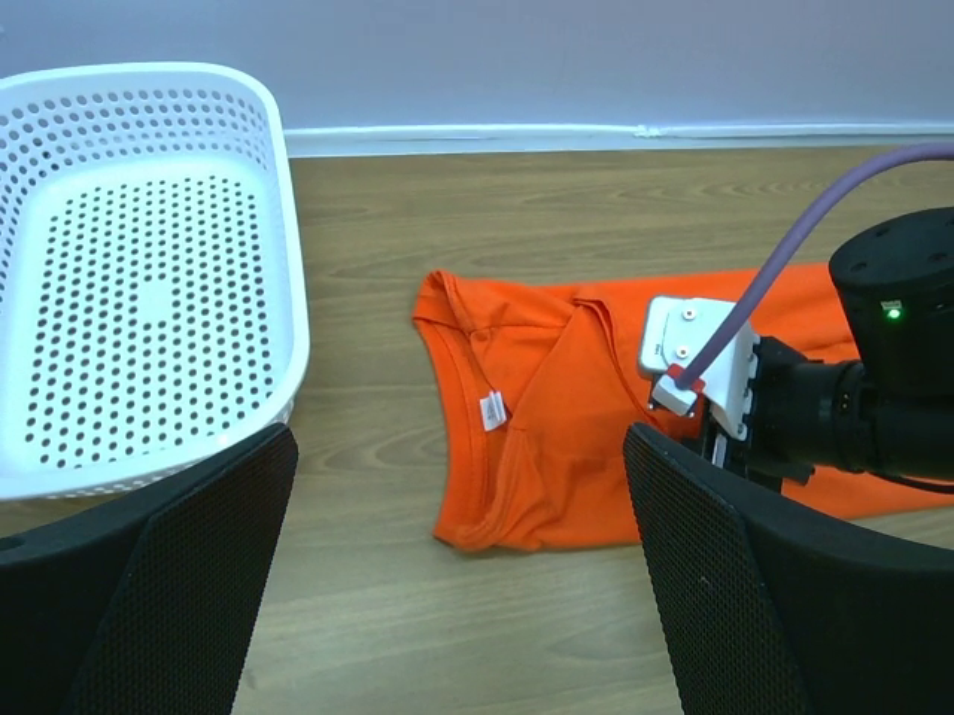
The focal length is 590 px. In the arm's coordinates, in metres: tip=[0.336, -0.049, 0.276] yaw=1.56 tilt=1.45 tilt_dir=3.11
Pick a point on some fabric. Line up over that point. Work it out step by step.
Fabric: at (534, 483)
Going straight down, the gripper lands at: (432, 608)
Gap right in the picture ≈ 0.068 m
Gap up in the picture ≈ 0.081 m
Picture right, in the arm's axes = (cos(yaw), sin(yaw)) = (cos(1.56), sin(1.56)) = (0.011, 1.000)
Picture up, in the arm's axes = (-sin(yaw), cos(yaw)) = (-1.000, 0.011)
Move = gap right × picture right + gap up × picture up = 0.068 × (0.011, 1.000) + 0.081 × (-1.000, 0.011) = (-0.080, 0.069) m
Goal = tip + move = (0.336, -0.049) + (-0.080, 0.069) = (0.256, 0.020) m
Distance to move = √((-0.080)² + 0.069²) = 0.106 m
Already lined up (within 0.02 m)? 0.106 ≥ 0.02, so no
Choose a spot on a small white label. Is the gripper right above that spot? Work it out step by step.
Small white label: at (492, 405)
Going straight down, the gripper lands at: (432, 608)
Gap right in the picture ≈ 0.040 m
Gap up in the picture ≈ 0.137 m
Picture right, in the arm's axes = (cos(yaw), sin(yaw)) = (cos(1.56), sin(1.56)) = (0.011, 1.000)
Picture up, in the arm's axes = (-sin(yaw), cos(yaw)) = (-1.000, 0.011)
Move = gap right × picture right + gap up × picture up = 0.040 × (0.011, 1.000) + 0.137 × (-1.000, 0.011) = (-0.137, 0.042) m
Goal = tip + move = (0.336, -0.049) + (-0.137, 0.042) = (0.199, -0.007) m
Distance to move = √((-0.137)² + 0.042²) = 0.143 m
Lined up (within 0.02 m)? 0.143 ≥ 0.02, so no
